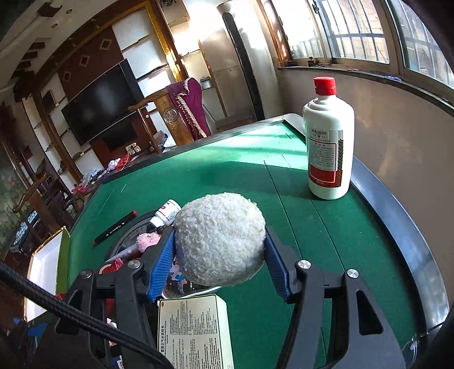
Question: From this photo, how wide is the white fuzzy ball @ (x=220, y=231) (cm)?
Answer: 5.6 cm

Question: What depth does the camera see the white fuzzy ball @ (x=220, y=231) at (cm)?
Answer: 10.4 cm

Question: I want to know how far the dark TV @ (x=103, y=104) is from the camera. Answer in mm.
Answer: 1664 mm

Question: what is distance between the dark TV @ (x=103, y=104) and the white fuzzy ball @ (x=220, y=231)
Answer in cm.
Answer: 236.2 cm

